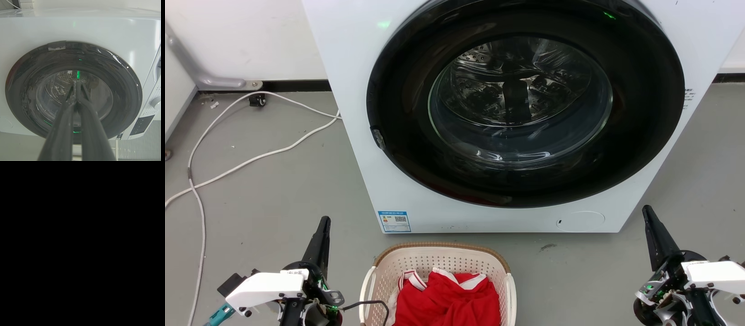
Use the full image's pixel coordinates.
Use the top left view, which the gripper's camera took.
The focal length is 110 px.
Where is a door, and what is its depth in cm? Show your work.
Pixel: (26, 76)
Opposite edges: (5, 88), (141, 90)
Span in the image = √((141 − 5)² + (90 − 88)²) = 136 px
Physical span ≈ 46.0 cm
Distance = focal length × physical span / span in the image = 110 × 46.0 / 136 = 37.2 cm
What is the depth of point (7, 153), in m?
0.704
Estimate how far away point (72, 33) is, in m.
0.296
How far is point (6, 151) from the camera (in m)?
0.690
